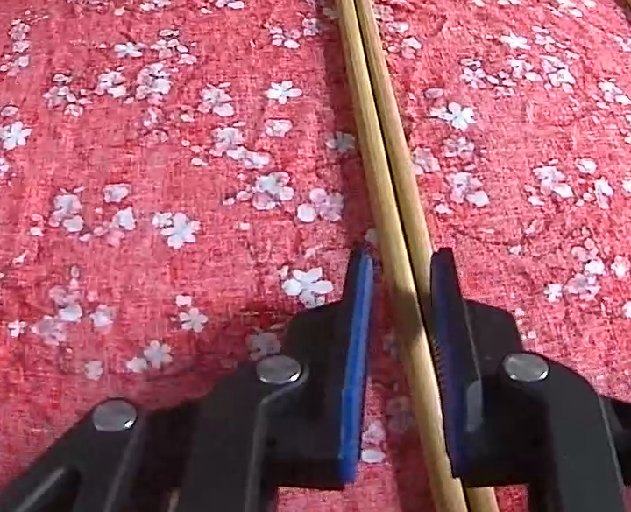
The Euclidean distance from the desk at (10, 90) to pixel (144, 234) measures eight centimetres.
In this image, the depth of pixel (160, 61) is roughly seventeen centimetres.
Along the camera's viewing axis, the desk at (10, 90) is sixteen centimetres out.
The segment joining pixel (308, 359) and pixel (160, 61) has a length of thirteen centimetres.
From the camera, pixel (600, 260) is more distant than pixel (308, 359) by six centimetres.
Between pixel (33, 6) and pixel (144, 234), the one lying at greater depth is pixel (33, 6).
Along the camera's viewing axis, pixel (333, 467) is seven centimetres out.
